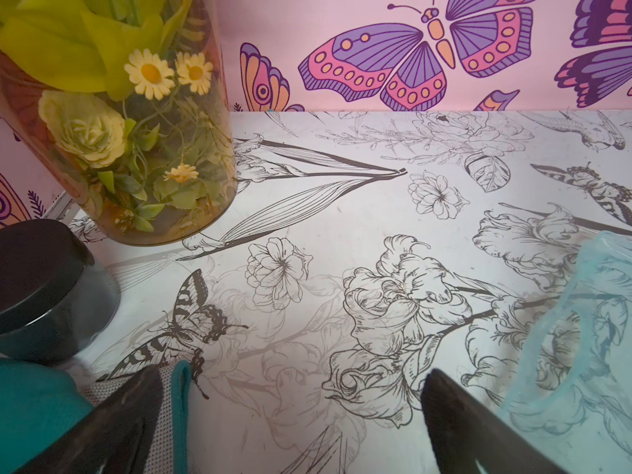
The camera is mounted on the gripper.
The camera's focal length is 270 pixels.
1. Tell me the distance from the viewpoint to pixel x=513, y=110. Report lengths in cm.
39.1 cm
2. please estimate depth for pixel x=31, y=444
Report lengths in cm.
11.9 cm
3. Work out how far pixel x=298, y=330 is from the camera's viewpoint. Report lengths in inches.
7.2 in
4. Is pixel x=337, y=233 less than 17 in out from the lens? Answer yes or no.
yes
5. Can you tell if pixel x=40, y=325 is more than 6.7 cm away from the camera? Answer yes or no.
yes
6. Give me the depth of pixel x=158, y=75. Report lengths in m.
0.148 m
